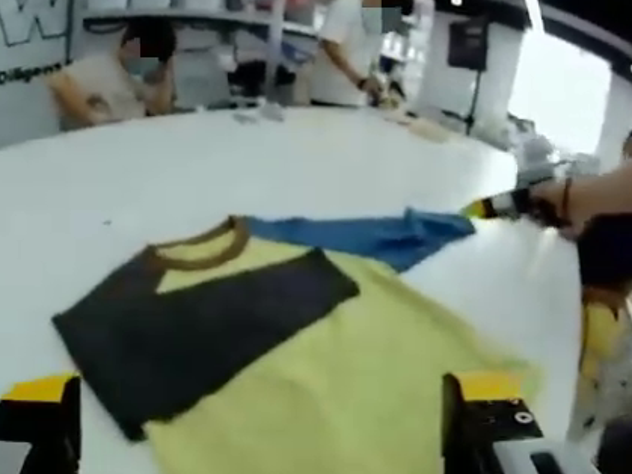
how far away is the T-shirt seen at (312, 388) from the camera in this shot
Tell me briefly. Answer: It's 241 millimeters away.
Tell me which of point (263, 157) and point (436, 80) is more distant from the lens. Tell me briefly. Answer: I think point (436, 80).
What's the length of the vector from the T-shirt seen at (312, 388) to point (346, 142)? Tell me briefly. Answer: It comes to 793 millimeters.
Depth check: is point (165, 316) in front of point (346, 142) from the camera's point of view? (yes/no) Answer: Yes
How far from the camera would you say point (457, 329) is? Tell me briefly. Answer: It's 329 millimeters away.
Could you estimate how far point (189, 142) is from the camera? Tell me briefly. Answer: The depth is 704 millimeters.
